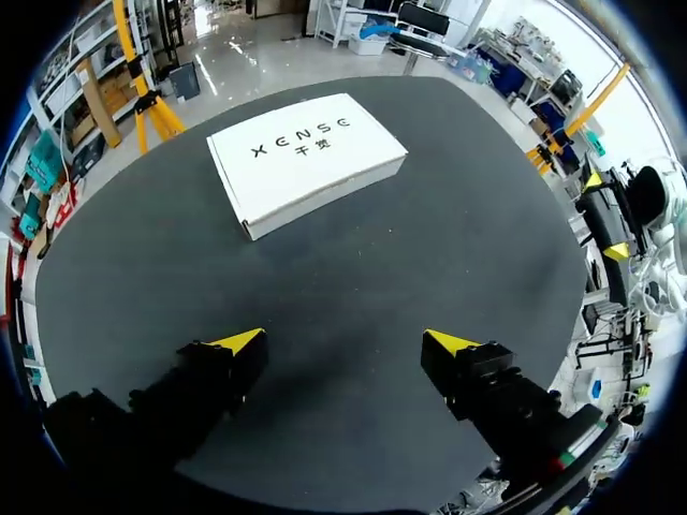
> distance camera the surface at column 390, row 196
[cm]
26.5 cm
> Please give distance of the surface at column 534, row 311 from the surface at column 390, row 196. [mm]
283 mm
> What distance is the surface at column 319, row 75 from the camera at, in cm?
157.1 cm
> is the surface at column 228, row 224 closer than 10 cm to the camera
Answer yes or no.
no
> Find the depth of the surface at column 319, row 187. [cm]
20.3 cm
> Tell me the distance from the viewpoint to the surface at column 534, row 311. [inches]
9.8 in
